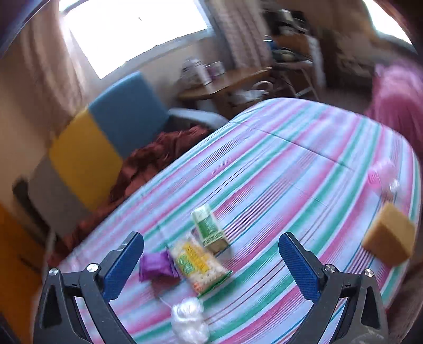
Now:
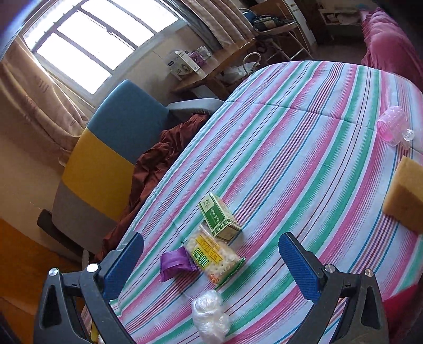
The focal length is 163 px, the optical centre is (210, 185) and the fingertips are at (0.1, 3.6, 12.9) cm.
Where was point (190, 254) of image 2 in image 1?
[174, 259]
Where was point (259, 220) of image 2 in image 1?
[248, 238]
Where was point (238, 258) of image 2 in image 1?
[225, 270]
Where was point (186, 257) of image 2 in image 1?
[168, 262]
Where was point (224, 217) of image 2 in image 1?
[218, 229]
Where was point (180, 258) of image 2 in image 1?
[162, 262]
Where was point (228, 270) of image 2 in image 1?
[214, 280]
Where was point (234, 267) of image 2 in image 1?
[220, 278]
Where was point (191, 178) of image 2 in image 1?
[184, 186]
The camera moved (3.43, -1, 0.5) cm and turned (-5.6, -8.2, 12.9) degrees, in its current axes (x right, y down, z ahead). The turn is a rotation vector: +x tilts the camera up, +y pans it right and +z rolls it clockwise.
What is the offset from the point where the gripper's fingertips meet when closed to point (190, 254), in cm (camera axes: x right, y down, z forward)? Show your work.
Match in image 1: (174, 259)
Lens distortion: small
With the camera's turn undone = (174, 259) rotated by (5.6, 8.2, -12.9) degrees = (213, 243)
Parallax in x = 213 - 190 = 23 px
Pixels from centre = 213 - 210 = 3 px
Depth = (focal length * move right - pixels from centre * move ahead) / parallax = (163 * 3.43 - 3 * 0.5) / 23 = (559.09 - 1.5) / 23 = 557.59 / 23 = 24.2 cm
Right of the camera ~ -3.2 cm
Down from the camera ~ 11.1 cm
From the fingertips = (right, down, depth) - fingertips = (-3.2, 11.1, 24.2) - (0.1, 3.6, 12.9) = (-3.3, 7.5, 11.3) cm
Would the fingertips close on that exact spot? no
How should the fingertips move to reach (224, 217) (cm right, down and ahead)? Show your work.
Match in image 1: (218, 229)
Lens distortion: small
With the camera's turn undone = (218, 229) rotated by (5.6, 8.2, -12.9) degrees = (249, 208)
Parallax in x = 249 - 224 = 25 px
Pixels from centre = 249 - 210 = 39 px
Depth = (focal length * move right - pixels from centre * move ahead) / parallax = (163 * 3.43 - 39 * 0.5) / 25 = (559.09 - 19.5) / 25 = 539.59 / 25 = 21.6 cm
Right of the camera ~ 2.0 cm
Down from the camera ~ 4.3 cm
From the fingertips = (right, down, depth) - fingertips = (2.0, 4.3, 21.6) - (0.1, 3.6, 12.9) = (1.9, 0.7, 8.7) cm
Would the fingertips close on that exact spot? no
